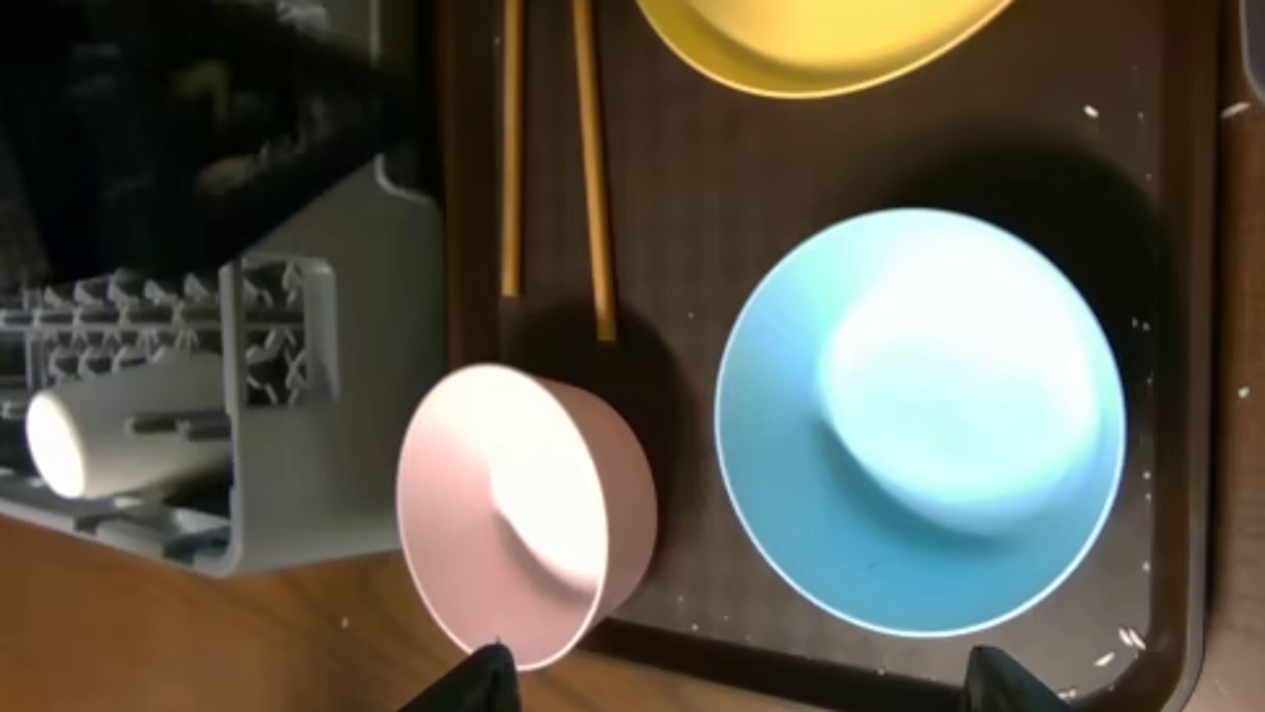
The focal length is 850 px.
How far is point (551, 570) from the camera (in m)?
0.377
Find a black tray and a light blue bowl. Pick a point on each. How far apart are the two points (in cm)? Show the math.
Black tray: pixel (741, 167), depth: about 31.0 cm
Light blue bowl: pixel (920, 391), depth: about 27.2 cm
Difference across the image: about 10.1 cm
Depth difference = 31.0 - 27.2 = 3.8 cm
Distance = sqrt(difference across the image^2 + depth difference^2) = sqrt(10.1^2 + 3.8^2) = 10.8 cm
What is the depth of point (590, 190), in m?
0.344
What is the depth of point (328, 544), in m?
0.373
